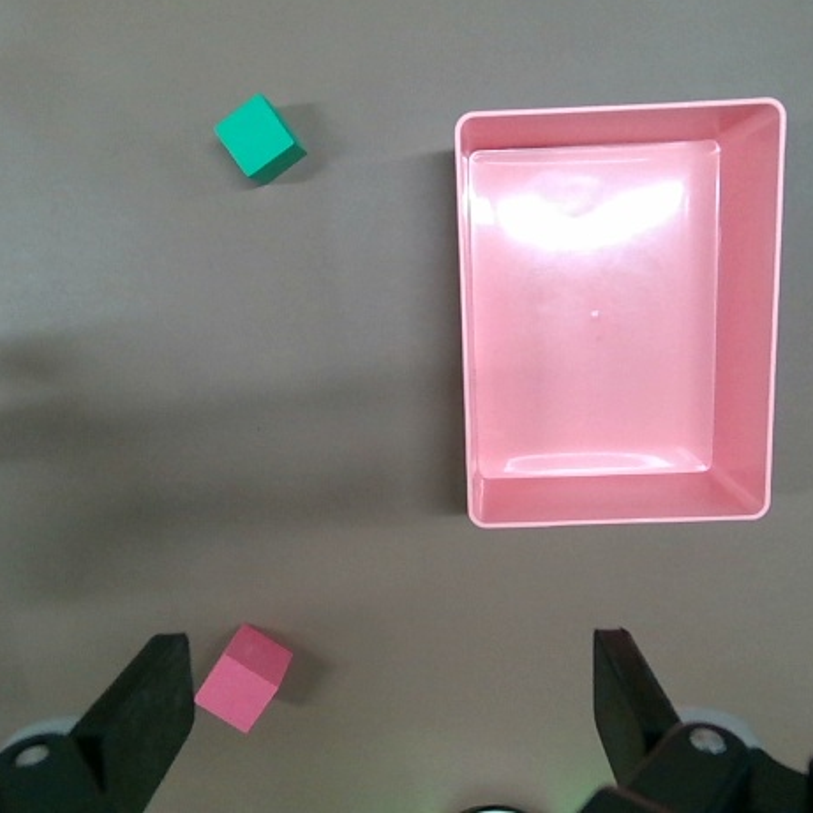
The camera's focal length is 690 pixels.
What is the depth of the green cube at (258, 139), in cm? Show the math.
Real size ~ 5.9 cm
Edges: (237, 110), (282, 171)
Size in the image = sqrt((282 - 237)**2 + (171 - 110)**2) = 76 px
Depth = focal length * real size / size in the image = 690 * 5.9 / 76 = 53.6 cm
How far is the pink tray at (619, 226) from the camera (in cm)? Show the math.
Real size ~ 32.6 cm
Edges: (619, 107), (632, 521)
Size in the image = sqrt((632 - 619)**2 + (521 - 107)**2) = 414 px
Depth = focal length * real size / size in the image = 690 * 32.6 / 414 = 54.3 cm
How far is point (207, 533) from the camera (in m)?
0.669
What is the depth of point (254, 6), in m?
0.579
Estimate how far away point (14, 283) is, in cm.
63.0
